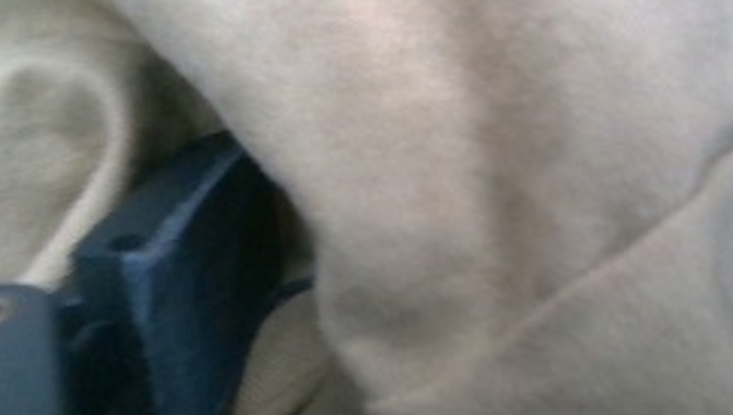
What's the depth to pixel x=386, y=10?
about 2.2 in
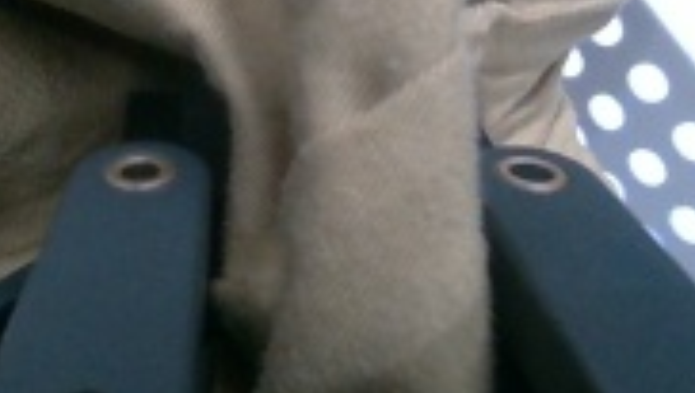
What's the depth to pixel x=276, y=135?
about 3.3 in
